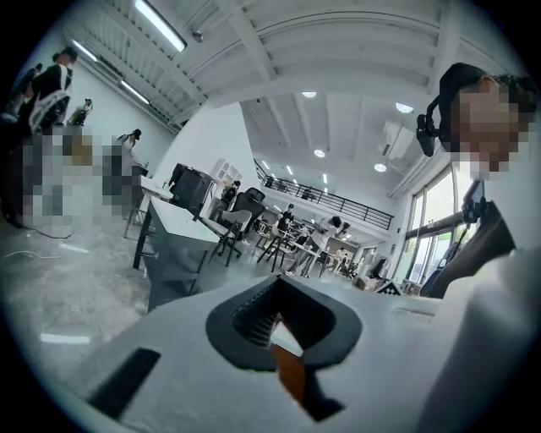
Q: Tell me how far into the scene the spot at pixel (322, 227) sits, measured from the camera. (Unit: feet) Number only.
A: 7.8
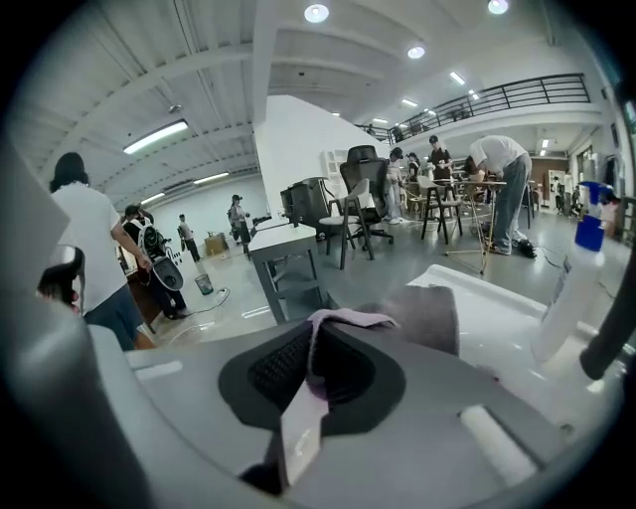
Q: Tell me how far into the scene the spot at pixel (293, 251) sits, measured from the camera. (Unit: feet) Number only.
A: 2.9
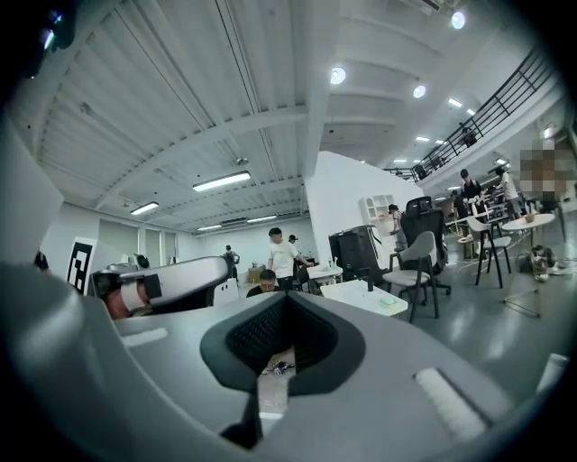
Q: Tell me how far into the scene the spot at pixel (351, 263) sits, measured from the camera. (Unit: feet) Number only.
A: 7.5
